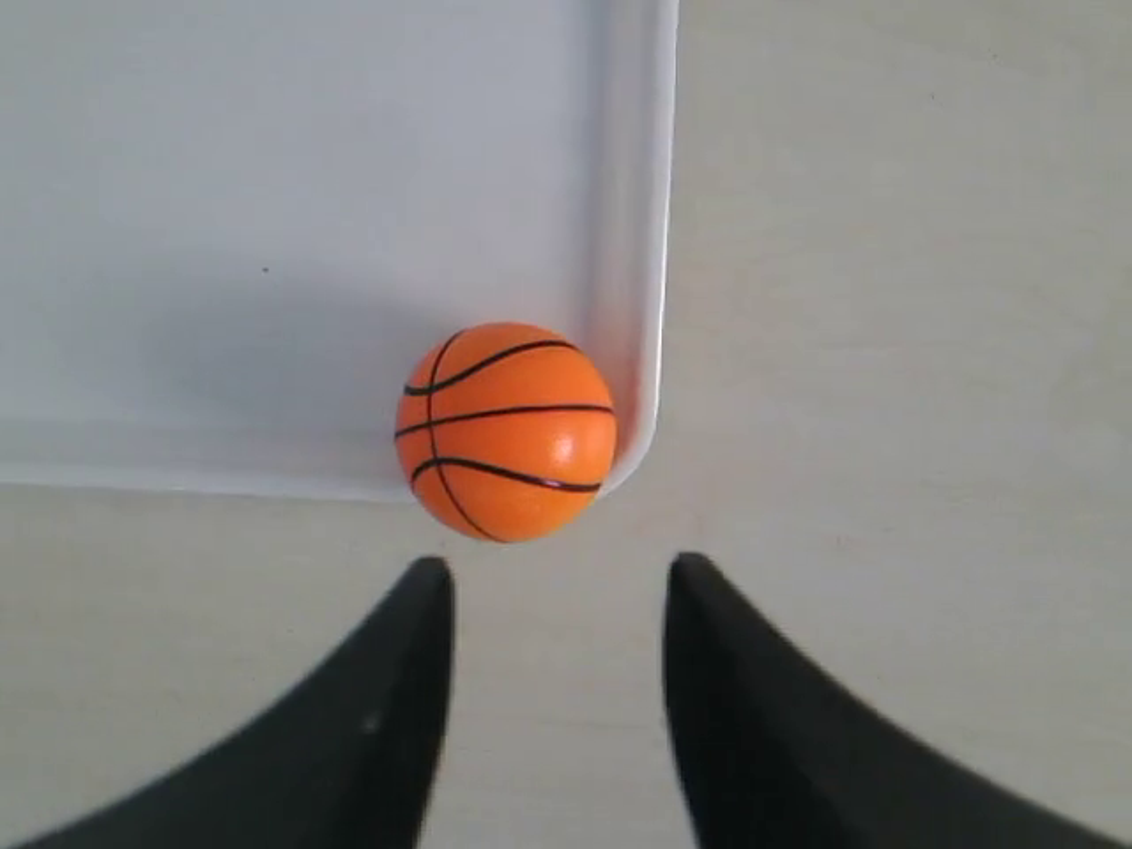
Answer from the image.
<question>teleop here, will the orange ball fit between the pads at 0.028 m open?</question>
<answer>No.</answer>
